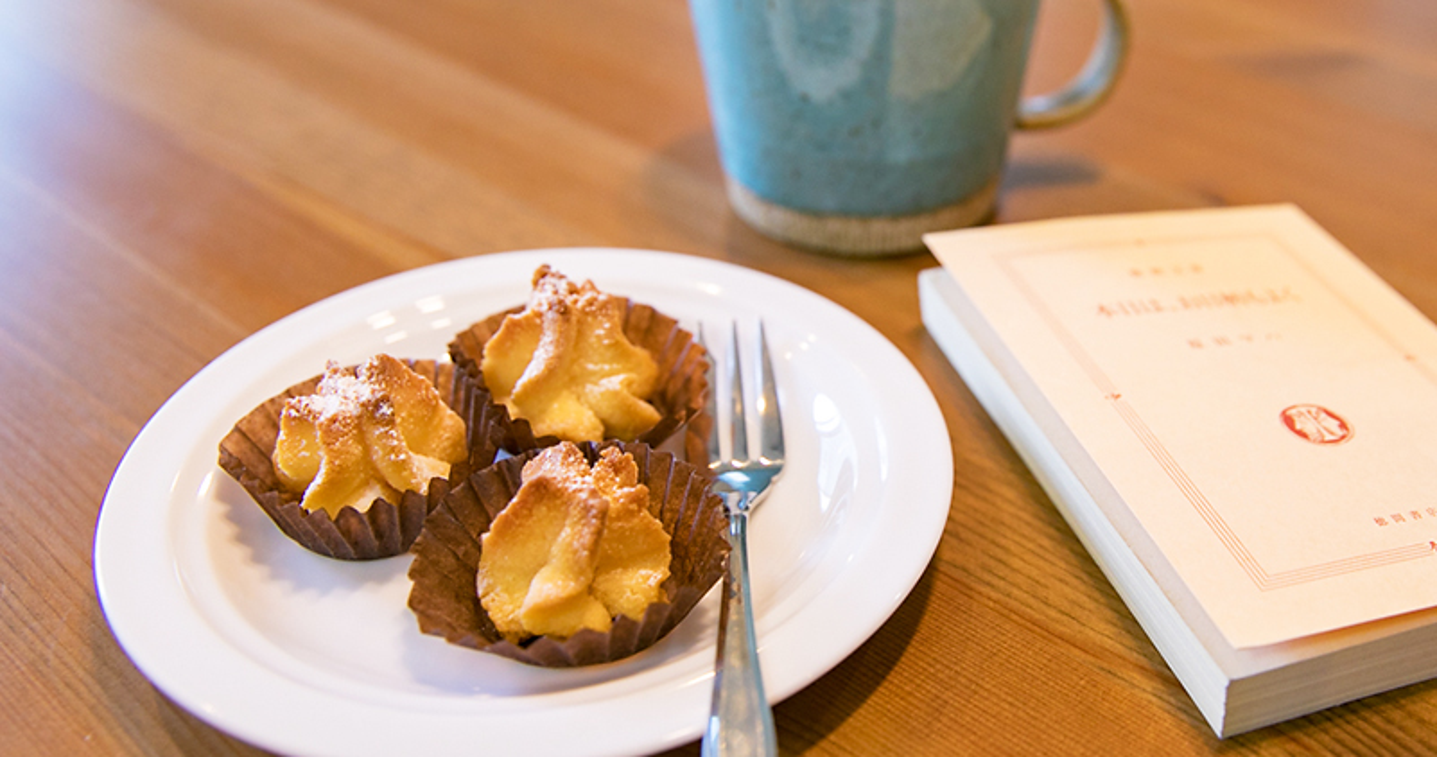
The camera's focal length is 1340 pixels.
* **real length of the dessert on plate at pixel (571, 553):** 2.7 inches
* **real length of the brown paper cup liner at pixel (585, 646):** 2.8 inches
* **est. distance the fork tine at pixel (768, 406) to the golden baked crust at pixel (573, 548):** 3.3 inches
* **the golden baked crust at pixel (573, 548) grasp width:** 1.8 inches
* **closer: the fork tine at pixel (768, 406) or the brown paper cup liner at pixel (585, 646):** the brown paper cup liner
